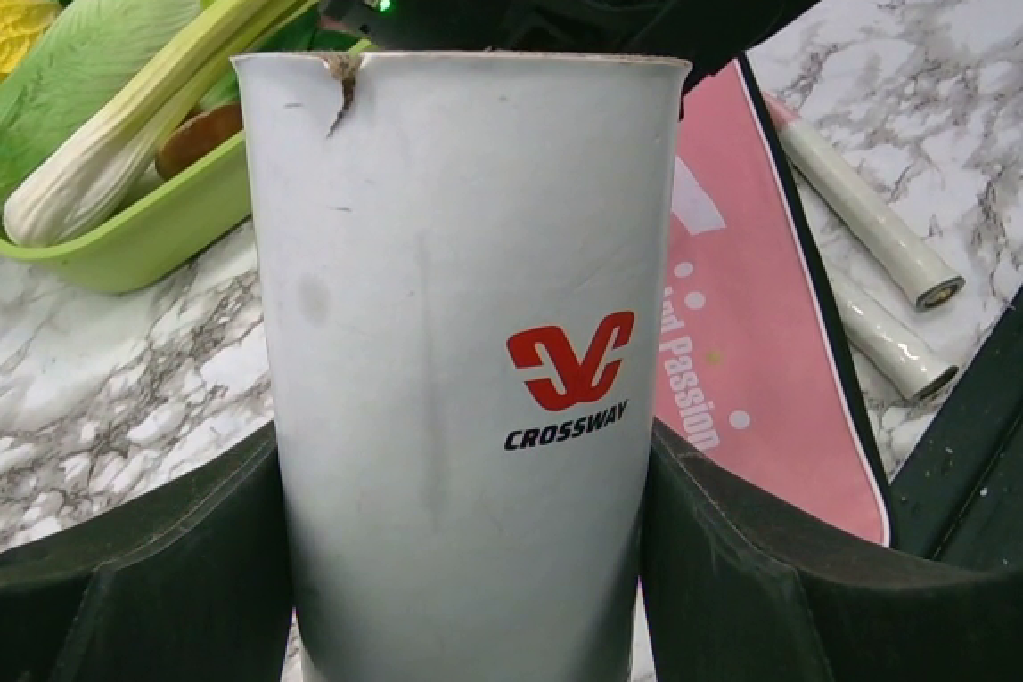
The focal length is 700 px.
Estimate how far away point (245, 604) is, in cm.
10.2
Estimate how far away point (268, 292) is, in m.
0.099
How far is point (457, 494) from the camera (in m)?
0.092
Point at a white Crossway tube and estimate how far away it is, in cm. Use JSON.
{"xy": [464, 312], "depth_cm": 8.5}
